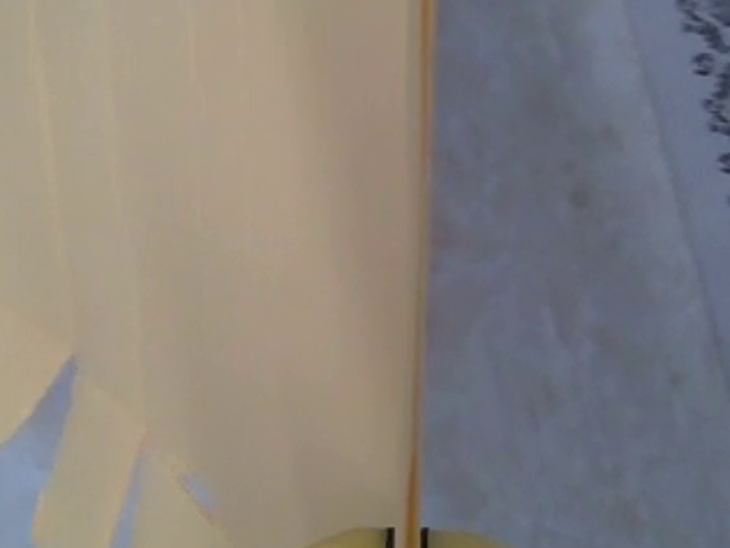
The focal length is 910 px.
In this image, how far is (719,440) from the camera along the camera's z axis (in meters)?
0.56

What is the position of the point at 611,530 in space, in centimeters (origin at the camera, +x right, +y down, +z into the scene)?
(13.8, 14.3, 50.6)

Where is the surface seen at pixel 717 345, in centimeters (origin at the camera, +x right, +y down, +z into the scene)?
(22.2, 4.5, 56.5)

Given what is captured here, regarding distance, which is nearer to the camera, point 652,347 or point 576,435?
point 576,435

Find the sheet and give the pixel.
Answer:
(218,93)

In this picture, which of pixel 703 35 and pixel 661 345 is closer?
pixel 703 35

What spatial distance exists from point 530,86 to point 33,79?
1.114 feet

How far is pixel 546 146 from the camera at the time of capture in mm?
494

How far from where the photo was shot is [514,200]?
1.573ft

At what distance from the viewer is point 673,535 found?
20.99 inches

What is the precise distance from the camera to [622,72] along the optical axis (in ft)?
1.74

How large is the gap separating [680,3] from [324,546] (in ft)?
1.61

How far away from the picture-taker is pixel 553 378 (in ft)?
1.60

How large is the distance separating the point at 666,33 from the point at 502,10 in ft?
0.36

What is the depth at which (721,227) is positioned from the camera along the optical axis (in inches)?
21.08

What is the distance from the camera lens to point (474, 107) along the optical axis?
18.41 inches

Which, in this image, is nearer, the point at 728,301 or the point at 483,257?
the point at 483,257

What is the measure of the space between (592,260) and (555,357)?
2.43 inches
